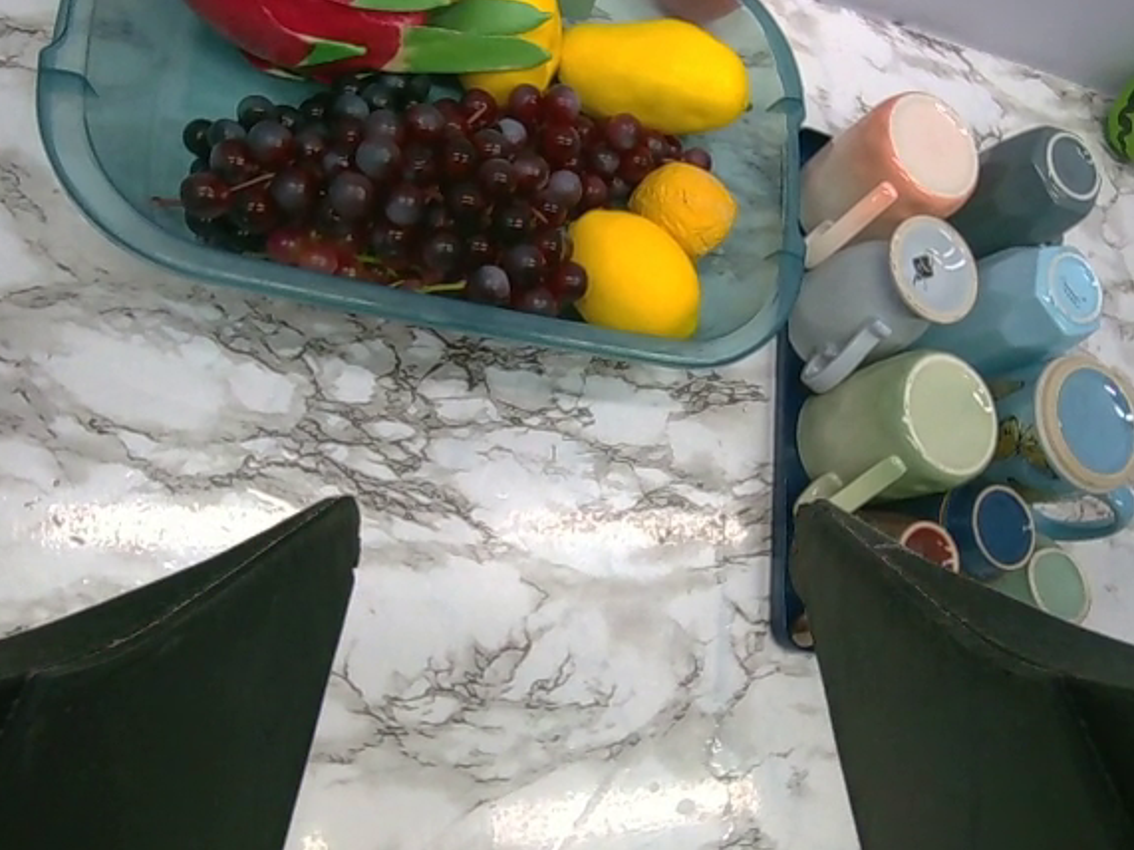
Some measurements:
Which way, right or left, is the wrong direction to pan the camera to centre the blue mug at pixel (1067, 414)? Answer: left
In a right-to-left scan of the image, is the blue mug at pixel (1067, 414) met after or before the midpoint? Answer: before
